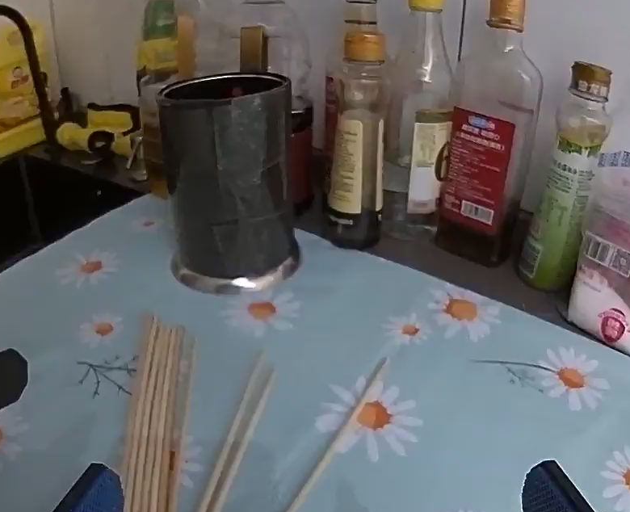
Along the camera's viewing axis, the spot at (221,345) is 14.0 in out.
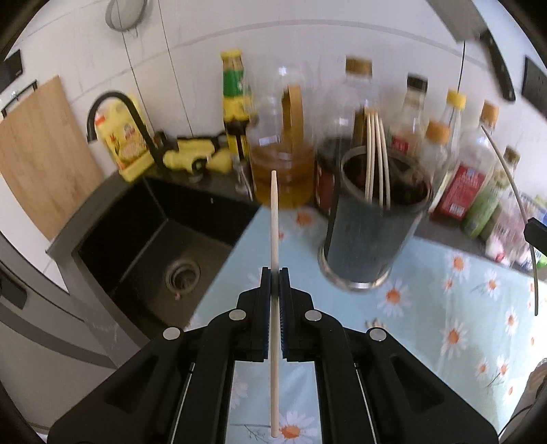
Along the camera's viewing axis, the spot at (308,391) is 7.5 in out.
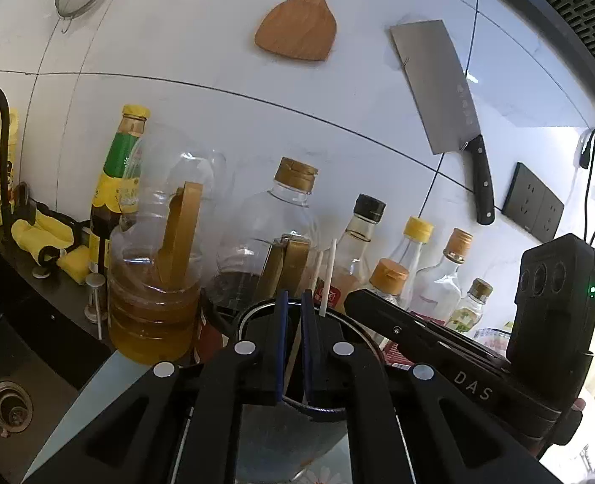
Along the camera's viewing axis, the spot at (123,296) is 8.3 in out.
